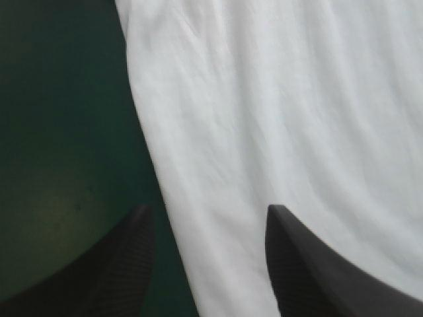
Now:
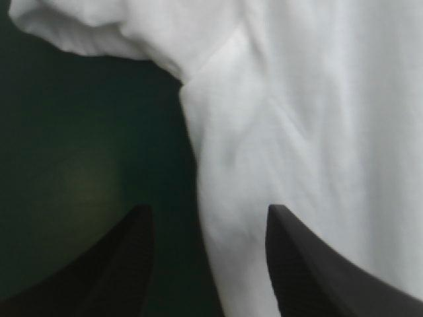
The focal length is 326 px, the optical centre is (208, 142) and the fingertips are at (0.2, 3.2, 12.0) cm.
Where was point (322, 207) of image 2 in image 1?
[211, 82]
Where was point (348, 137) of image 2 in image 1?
[221, 33]
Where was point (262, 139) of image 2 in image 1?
[169, 34]
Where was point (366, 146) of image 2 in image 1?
[233, 41]
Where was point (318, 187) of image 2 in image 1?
[207, 69]
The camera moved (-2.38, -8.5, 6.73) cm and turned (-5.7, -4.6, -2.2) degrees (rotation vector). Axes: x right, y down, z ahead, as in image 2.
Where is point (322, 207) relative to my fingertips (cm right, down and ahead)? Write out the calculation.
In image 1: (211, 82)
Lens distortion: small
Corrected for the turn = (211, 82) rotated by (5.7, 4.6, 2.2) degrees = (241, 48)
Disparity in y = 48 - 207 = -159 px
Pixels from centre = 48 - 142 = -94 px
Depth = (focal length * move down - pixels from centre * move ahead) / disparity = (326 * (-8.5) - (-94) * 6.73) / (-159) = (-2771 - (-632.62)) / (-159) = -2138.38 / (-159) = 13.4 cm
Right of the camera = (x - centre x) * depth / focal length = (322 - 208) * 13.4 / 326 = 4.7 cm
Down from the camera = (y - centre y) * depth / focal length = (207 - 142) * 13.4 / 326 = 2.7 cm
Offset = (right, down, depth) - fingertips = (4.7, 2.7, 13.4) - (0.2, 3.2, 12.0) = (4.5, -0.5, 1.4) cm
Would the fingertips close on that exact spot? no
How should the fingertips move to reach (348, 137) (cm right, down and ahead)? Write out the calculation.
In image 1: (221, 33)
Lens distortion: small
Corrected for the turn = (221, 33) rotated by (5.7, 4.6, 2.2) degrees = (253, -4)
Disparity in y = -4 - 137 = -141 px
Pixels from centre = -4 - 142 = -146 px
Depth = (focal length * move down - pixels from centre * move ahead) / disparity = (326 * (-8.5) - (-146) * 6.73) / (-141) = (-2771 - (-982.58)) / (-141) = -1788.42 / (-141) = 12.7 cm
Right of the camera = (x - centre x) * depth / focal length = (348 - 208) * 12.7 / 326 = 5.5 cm
Down from the camera = (y - centre y) * depth / focal length = (137 - 142) * 12.7 / 326 = -0.2 cm
Offset = (right, down, depth) - fingertips = (5.5, -0.2, 12.7) - (0.2, 3.2, 12.0) = (5.3, -3.4, 0.7) cm
Would the fingertips close on that exact spot? no
